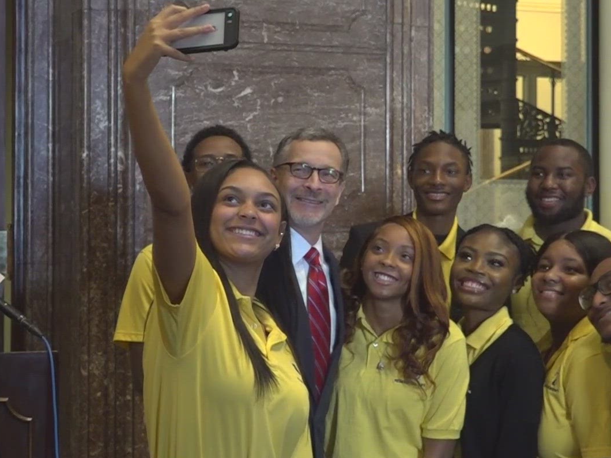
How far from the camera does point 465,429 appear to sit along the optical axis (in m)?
2.93

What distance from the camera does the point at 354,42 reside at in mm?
4363

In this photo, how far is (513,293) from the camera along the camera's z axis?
3.55 metres

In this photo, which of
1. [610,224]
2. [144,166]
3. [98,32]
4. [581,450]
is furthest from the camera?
[610,224]

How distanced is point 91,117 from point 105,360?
0.78 meters

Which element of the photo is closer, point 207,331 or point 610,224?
point 207,331

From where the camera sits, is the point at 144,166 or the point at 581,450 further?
the point at 581,450

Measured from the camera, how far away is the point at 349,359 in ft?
9.43

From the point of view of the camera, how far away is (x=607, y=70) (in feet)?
26.9

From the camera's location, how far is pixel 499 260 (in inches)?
122

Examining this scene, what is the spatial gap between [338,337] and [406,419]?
241 mm

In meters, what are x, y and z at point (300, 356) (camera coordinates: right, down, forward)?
(-0.01, 0.27, 2.68)

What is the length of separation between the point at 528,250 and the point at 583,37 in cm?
528

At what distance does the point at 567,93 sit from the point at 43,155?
4.86 m

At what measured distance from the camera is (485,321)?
3063 millimetres

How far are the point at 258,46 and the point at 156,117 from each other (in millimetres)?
2318

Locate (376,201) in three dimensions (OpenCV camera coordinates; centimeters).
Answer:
(25, -10, 436)

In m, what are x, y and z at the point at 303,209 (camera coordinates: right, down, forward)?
(0.00, -0.05, 3.00)

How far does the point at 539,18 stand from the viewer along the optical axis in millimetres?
8307

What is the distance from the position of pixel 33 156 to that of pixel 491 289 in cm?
183

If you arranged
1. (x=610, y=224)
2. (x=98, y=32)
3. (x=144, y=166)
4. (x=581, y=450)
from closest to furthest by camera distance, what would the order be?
(x=144, y=166), (x=581, y=450), (x=98, y=32), (x=610, y=224)

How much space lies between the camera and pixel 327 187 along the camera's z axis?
3.03m

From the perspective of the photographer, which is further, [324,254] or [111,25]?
[111,25]
